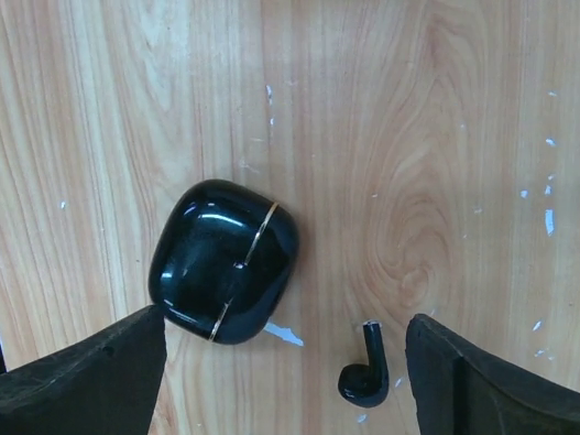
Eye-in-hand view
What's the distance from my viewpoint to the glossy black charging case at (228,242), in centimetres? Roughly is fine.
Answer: ~15 cm
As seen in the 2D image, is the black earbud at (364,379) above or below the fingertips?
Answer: Below
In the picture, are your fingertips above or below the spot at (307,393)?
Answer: Above
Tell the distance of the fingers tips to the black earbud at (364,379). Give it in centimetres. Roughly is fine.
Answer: ~4 cm
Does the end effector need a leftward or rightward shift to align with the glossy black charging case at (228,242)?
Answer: Left
